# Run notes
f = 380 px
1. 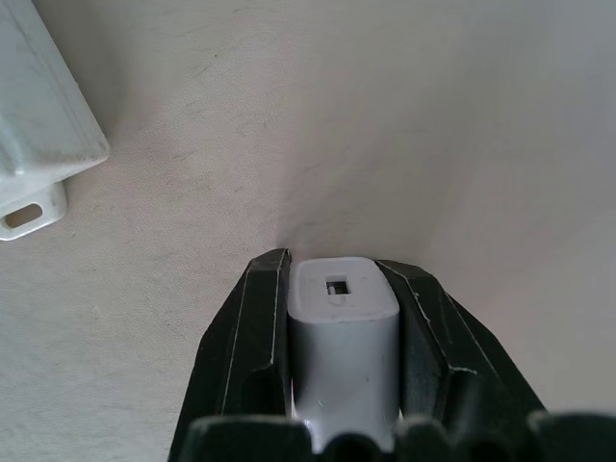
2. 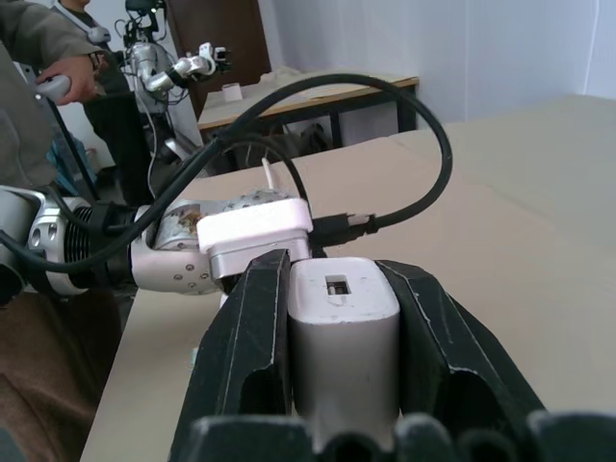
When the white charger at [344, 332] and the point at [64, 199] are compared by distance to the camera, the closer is the white charger at [344, 332].
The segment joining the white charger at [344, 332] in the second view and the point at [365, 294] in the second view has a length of 11 millimetres.
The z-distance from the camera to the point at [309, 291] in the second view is 81 millimetres.
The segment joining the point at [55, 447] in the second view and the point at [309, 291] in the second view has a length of 947 millimetres.
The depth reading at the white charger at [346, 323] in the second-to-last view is 72 millimetres.
